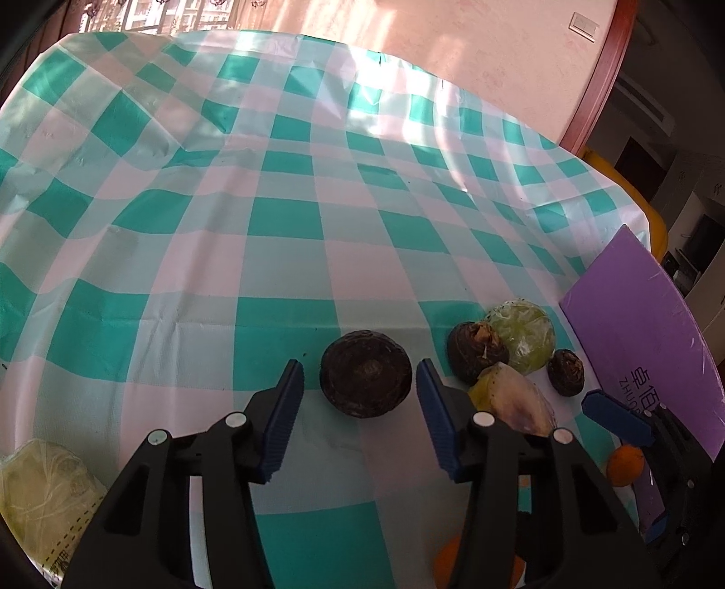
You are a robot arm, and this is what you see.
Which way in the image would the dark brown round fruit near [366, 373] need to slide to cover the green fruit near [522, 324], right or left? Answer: right
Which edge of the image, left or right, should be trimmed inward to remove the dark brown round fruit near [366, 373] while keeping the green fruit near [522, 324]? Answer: left
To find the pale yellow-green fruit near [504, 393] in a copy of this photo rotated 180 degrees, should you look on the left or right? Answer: left
